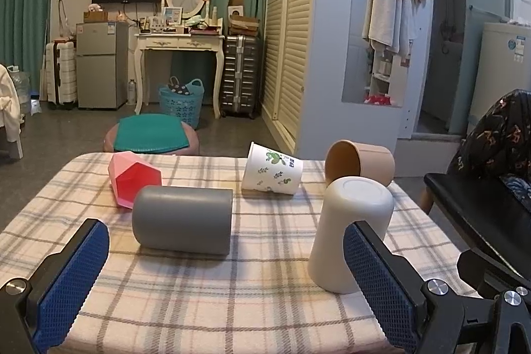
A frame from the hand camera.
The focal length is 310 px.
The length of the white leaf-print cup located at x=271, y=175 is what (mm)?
About 82 mm, I think.
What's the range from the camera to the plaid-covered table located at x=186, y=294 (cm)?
Approximately 25.8 cm.
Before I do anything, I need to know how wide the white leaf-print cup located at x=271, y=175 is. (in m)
0.058 m or so.
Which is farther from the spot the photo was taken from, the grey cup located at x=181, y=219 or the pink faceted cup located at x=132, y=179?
The pink faceted cup is the farther one.
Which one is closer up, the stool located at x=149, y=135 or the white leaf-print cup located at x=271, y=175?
Pretty sure it's the white leaf-print cup.
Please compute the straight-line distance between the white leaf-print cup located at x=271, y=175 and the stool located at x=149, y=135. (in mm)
About 450 mm.
